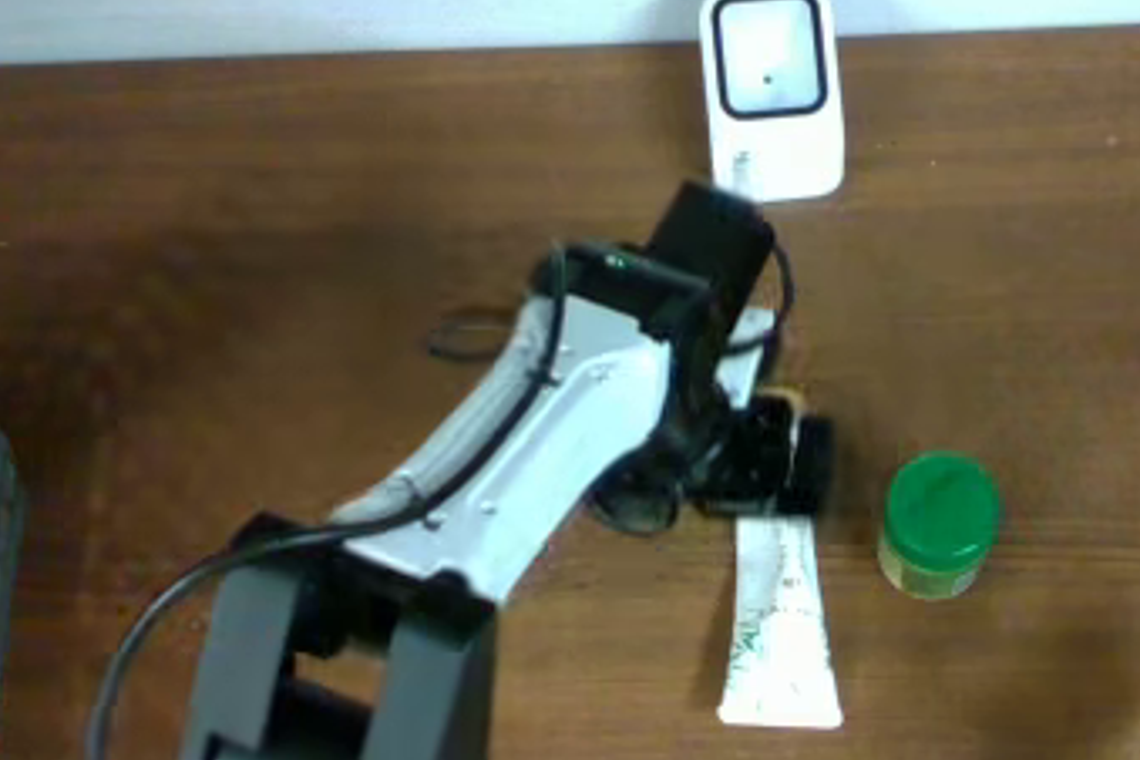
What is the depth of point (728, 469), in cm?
80.7
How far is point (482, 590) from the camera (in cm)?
52.0
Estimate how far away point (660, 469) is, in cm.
78.3
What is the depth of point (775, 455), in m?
0.816
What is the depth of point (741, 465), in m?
0.819
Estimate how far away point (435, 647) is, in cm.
49.1
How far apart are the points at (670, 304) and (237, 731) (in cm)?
24.6
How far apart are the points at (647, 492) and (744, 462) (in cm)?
5.5
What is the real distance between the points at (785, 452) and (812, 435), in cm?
3.5
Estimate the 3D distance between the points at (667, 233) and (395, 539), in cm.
26.6
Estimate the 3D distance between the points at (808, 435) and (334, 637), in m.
0.358
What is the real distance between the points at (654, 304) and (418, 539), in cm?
16.8
